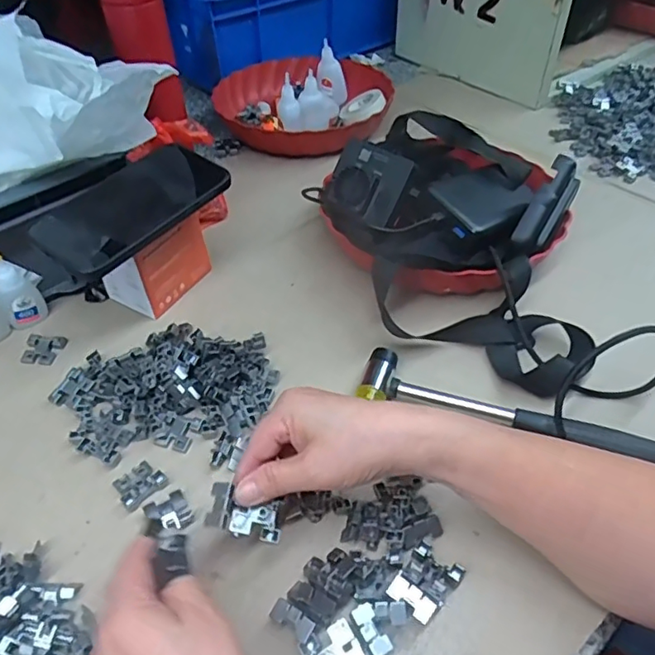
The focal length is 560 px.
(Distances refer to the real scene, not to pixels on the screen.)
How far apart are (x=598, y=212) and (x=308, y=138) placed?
1.141 ft

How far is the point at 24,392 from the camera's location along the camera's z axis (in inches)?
18.46

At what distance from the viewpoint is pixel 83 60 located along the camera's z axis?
1.538 feet

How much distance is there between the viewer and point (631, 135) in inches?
28.71

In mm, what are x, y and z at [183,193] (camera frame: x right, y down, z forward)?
(-148, -137, 574)

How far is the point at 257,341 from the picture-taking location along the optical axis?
0.488 meters

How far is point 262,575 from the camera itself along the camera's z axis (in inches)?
14.20

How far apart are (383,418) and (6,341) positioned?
0.376m

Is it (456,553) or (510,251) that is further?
(510,251)

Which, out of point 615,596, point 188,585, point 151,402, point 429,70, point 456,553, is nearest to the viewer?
point 188,585

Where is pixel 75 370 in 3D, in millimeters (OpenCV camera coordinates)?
(-211, 36, 468)

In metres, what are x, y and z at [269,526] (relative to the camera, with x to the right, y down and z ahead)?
(-0.036, 0.122, 0.342)

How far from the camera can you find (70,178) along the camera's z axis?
1.616 feet

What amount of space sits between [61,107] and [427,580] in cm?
42.5

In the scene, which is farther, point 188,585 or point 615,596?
point 615,596

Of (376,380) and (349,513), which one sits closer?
(349,513)

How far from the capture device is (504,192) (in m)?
0.564

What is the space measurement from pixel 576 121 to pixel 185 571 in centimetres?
78.3

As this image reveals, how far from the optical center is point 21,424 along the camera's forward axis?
447 millimetres

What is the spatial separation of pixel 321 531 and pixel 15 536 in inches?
8.18

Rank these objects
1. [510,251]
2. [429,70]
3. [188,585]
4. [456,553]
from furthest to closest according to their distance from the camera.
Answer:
[429,70] → [510,251] → [456,553] → [188,585]

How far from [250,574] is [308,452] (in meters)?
0.103

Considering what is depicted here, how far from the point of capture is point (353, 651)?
31.3cm
